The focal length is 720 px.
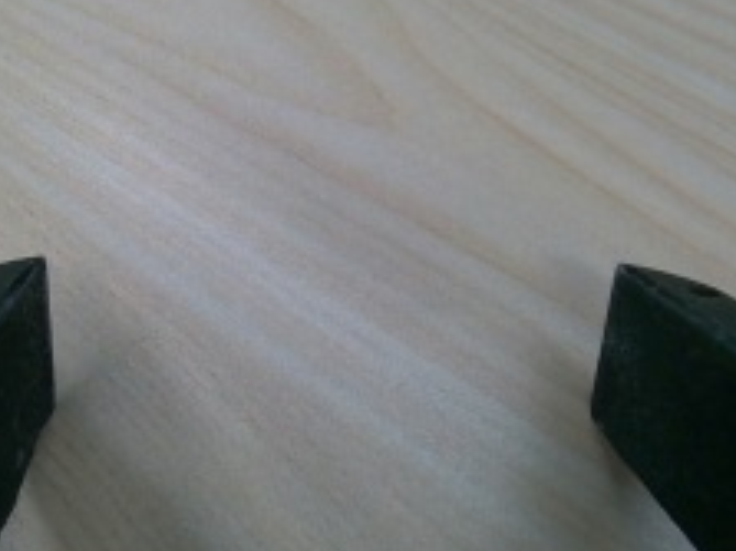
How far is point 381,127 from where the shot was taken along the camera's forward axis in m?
0.130

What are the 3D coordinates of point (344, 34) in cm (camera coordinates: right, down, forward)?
(-0.5, -4.7, 13.9)

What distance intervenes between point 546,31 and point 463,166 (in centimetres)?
3.9

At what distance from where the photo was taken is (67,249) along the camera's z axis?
111mm

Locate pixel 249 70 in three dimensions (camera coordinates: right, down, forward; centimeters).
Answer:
(-2.2, -3.8, 13.2)

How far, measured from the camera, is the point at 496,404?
0.362ft

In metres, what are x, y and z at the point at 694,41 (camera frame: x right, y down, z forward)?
(0.063, -0.046, 0.150)

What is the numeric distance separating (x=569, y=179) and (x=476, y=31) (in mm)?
37

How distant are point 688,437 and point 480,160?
0.062m

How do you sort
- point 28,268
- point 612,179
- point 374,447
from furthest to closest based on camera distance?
point 612,179 → point 374,447 → point 28,268

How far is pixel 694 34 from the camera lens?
151 millimetres

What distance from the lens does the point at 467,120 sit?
0.134m

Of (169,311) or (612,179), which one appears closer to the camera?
(169,311)

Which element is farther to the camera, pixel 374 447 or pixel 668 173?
pixel 668 173

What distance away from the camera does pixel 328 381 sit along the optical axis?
108 mm

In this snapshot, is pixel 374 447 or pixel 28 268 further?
pixel 374 447

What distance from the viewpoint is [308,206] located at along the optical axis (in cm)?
12.1

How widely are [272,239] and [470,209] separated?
0.034 m

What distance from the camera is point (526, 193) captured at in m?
0.128

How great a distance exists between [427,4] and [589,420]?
85 millimetres

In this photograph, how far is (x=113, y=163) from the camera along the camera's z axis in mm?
119

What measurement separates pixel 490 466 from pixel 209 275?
50 millimetres

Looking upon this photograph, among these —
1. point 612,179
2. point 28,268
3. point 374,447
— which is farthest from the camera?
point 612,179
